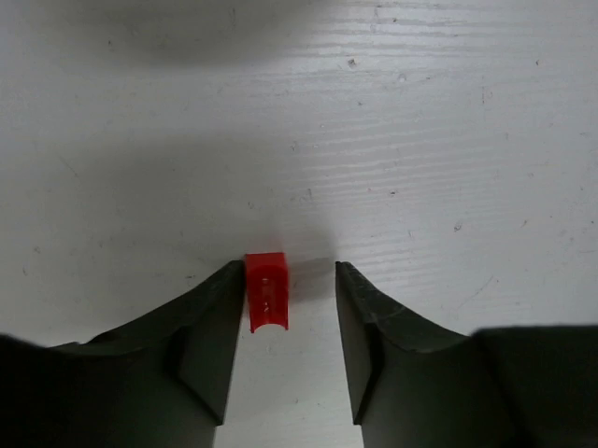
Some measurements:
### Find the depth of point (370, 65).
136 millimetres

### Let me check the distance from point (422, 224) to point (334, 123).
58 millimetres

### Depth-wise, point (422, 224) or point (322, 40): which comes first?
point (322, 40)

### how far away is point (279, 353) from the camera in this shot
167 millimetres

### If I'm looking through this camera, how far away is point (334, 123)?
140 millimetres

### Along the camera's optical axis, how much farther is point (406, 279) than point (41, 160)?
34 millimetres

